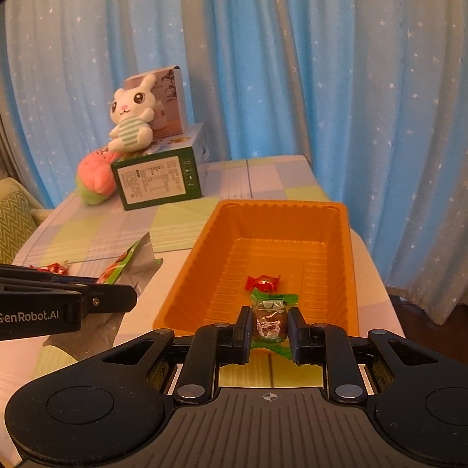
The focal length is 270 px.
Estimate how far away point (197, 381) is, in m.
0.06
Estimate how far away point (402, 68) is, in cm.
57.5
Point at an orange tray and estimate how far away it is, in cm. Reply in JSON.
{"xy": [299, 241], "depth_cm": 46.2}
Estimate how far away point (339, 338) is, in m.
0.09
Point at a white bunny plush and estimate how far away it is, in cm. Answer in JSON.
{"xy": [131, 109], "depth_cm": 49.2}
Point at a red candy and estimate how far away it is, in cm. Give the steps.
Location: (265, 283)
Endpoints: (246, 282), (277, 284)
Apparent size = sqrt((277 - 246)**2 + (284 - 282)**2) = 31 px
Physical size ~ 4.4 cm
Distance from the camera = focal length * physical size / apparent size = 270 * 4.4 / 31 = 38.3 cm
